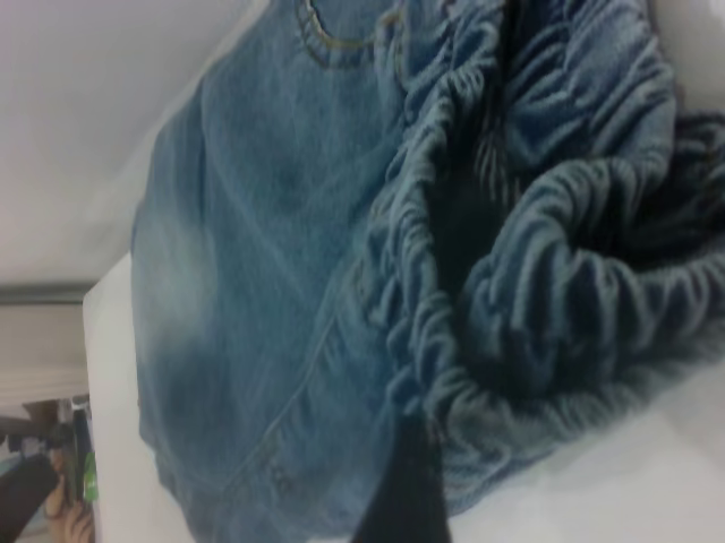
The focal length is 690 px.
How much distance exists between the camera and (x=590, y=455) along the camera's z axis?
20.4 cm

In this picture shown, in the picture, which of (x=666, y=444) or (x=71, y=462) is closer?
(x=666, y=444)

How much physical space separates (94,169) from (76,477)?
1713 mm

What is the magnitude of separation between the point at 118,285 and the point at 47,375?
0.346m

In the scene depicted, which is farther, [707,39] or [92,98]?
[92,98]

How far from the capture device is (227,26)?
0.379 meters

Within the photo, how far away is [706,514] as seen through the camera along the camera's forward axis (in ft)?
0.552

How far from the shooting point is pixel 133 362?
2.336 ft

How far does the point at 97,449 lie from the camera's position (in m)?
0.913

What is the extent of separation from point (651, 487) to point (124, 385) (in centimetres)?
67.6

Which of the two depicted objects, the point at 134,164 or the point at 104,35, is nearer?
the point at 104,35

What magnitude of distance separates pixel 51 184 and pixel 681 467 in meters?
0.565

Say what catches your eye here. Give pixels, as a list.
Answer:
- ruffled waistband [544,283]

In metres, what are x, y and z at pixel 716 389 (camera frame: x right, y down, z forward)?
(0.086, 0.027, 0.167)

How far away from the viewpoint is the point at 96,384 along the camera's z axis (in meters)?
0.894

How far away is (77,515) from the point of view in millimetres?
2027

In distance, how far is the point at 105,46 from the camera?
38.5 cm

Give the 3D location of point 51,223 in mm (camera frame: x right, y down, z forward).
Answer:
(-316, -56, 721)
